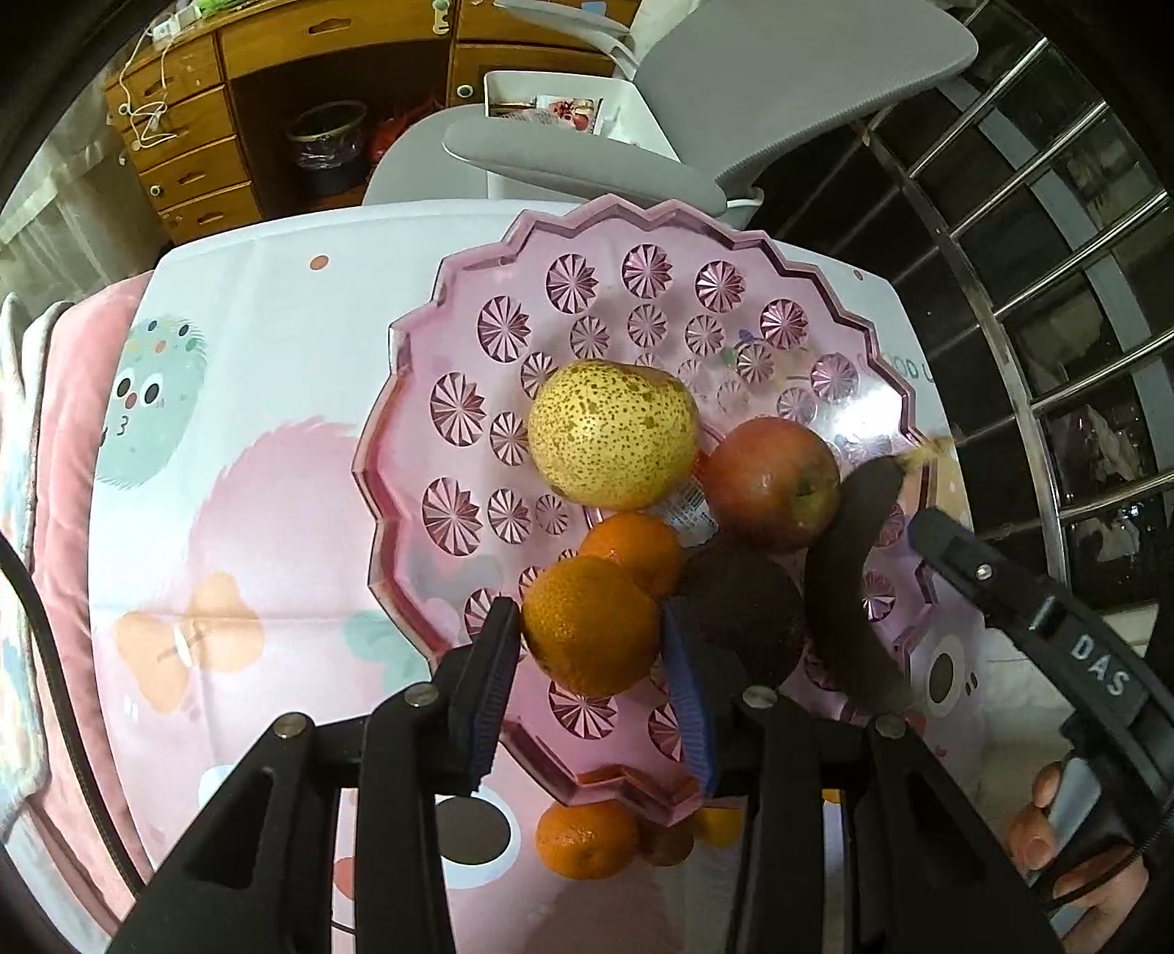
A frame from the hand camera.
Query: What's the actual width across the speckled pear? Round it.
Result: 0.07 m
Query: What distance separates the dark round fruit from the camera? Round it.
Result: 0.15 m
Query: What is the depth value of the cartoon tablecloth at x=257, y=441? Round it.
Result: 0.19 m
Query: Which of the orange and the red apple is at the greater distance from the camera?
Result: the red apple
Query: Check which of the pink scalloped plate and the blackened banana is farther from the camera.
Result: the blackened banana
